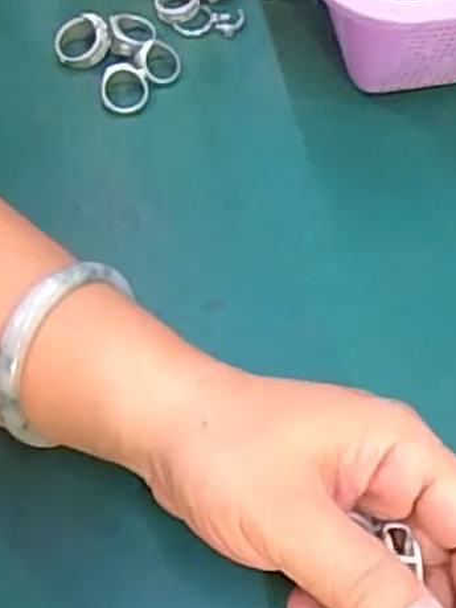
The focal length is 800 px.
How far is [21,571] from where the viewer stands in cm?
29.0

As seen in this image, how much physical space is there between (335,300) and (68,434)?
0.453 ft

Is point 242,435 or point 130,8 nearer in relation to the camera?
point 242,435

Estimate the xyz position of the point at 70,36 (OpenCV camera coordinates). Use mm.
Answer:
(-80, -137, 403)

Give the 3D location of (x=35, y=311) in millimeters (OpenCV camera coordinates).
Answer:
(-65, 2, 267)

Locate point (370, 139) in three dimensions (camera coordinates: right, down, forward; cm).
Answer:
(7.0, -8.0, 39.0)

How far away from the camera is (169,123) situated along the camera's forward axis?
393 millimetres

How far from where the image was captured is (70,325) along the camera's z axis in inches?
10.40

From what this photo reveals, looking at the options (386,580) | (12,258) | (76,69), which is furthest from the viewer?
(76,69)

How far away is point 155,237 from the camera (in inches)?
14.39

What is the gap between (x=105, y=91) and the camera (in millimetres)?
392

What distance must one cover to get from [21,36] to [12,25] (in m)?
0.010

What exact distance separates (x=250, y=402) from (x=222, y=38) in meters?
0.249

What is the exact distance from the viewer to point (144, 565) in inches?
11.53

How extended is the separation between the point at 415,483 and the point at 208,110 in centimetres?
23.1

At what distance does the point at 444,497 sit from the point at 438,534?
1.3 centimetres

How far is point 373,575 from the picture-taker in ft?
0.676

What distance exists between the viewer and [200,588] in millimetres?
290

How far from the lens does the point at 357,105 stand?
0.398m

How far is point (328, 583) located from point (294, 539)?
14mm

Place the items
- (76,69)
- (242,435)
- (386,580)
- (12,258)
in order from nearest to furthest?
1. (386,580)
2. (242,435)
3. (12,258)
4. (76,69)

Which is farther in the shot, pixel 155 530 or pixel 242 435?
pixel 155 530

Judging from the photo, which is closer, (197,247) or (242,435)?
(242,435)
